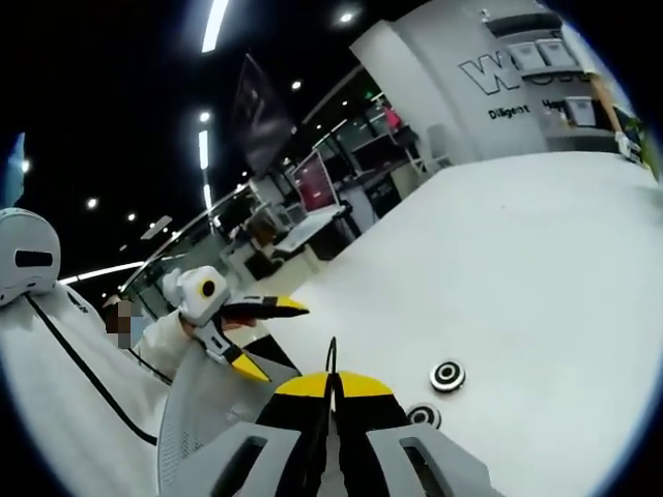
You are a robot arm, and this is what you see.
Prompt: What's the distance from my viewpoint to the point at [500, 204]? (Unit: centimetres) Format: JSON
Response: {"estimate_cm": 45.0}

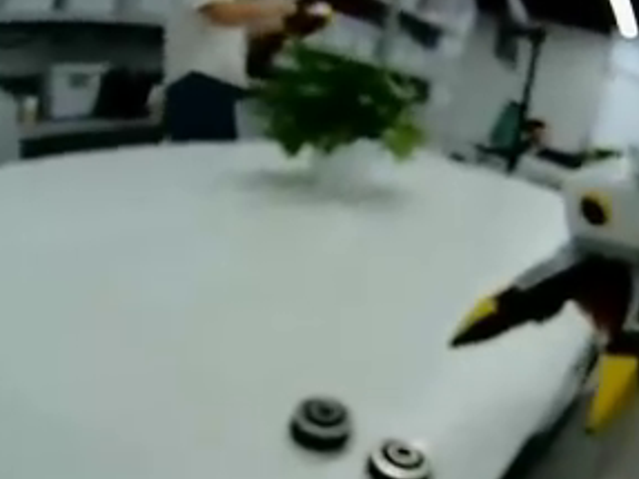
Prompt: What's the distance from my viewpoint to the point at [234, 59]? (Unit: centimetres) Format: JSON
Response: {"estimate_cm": 160.4}

